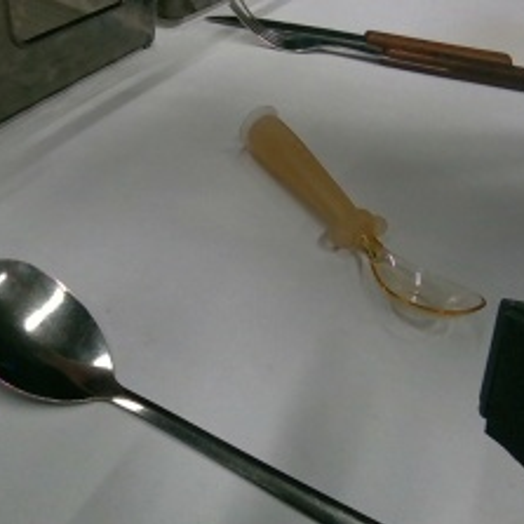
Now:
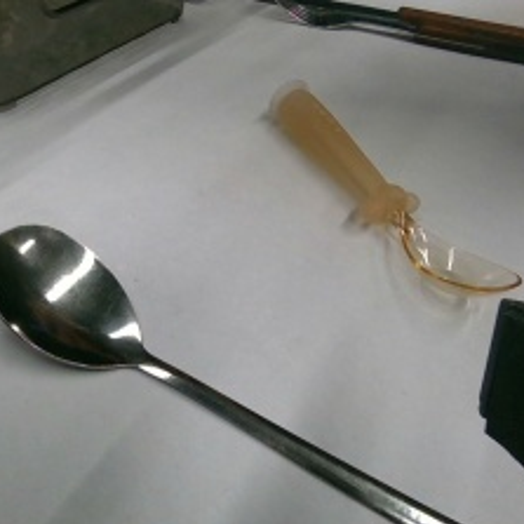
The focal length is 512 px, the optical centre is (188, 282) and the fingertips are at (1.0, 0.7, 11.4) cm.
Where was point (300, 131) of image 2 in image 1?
[271, 156]
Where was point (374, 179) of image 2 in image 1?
[343, 204]
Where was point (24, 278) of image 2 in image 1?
out of view
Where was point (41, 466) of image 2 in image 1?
[13, 506]
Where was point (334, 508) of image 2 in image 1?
out of view
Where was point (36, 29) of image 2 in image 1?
[6, 58]
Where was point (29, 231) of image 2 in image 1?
out of view
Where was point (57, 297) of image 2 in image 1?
[28, 331]
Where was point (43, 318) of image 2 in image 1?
[12, 354]
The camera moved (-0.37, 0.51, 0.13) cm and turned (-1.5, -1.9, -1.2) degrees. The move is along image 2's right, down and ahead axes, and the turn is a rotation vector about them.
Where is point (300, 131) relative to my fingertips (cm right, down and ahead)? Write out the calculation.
Match in image 1: (271, 156)
Lens distortion: small
With the camera's turn undone = (271, 156) rotated by (1.5, 1.9, 1.2) degrees = (292, 143)
Parallax in y = 143 - 131 = 12 px
Pixels from centre = 143 - 282 = -139 px
Depth = (focal length * move down - pixels from centre * move ahead) / parallax = (512 * 0.51 - (-139) * 0.13) / 12 = (261.12 - (-18.07)) / 12 = 279.19 / 12 = 23.3 cm
Right of the camera = (x - centre x) * depth / focal length = (300 - 188) * 23.3 / 512 = 5.1 cm
Down from the camera = (y - centre y) * depth / focal length = (131 - 282) * 23.3 / 512 = -6.9 cm
From the fingertips = (right, down, depth) - fingertips = (5.1, -6.9, 23.3) - (1.0, 0.7, 11.4) = (4.1, -7.6, 11.9) cm
Would closing now pinch that exact spot? no
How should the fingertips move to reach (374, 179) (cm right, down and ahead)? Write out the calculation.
Match in image 1: (343, 204)
Lens distortion: small
With the camera's turn undone = (343, 204) rotated by (1.5, 1.9, 1.2) degrees = (364, 193)
Parallax in y = 193 - 179 = 14 px
Pixels from centre = 193 - 282 = -89 px
Depth = (focal length * move down - pixels from centre * move ahead) / parallax = (512 * 0.51 - (-89) * 0.13) / 14 = (261.12 - (-11.57)) / 14 = 272.69 / 14 = 19.5 cm
Right of the camera = (x - centre x) * depth / focal length = (374 - 188) * 19.5 / 512 = 7.1 cm
Down from the camera = (y - centre y) * depth / focal length = (179 - 282) * 19.5 / 512 = -3.9 cm
From the fingertips = (right, down, depth) - fingertips = (7.1, -3.9, 19.5) - (1.0, 0.7, 11.4) = (6.1, -4.6, 8.1) cm
Would closing now pinch that exact spot? no
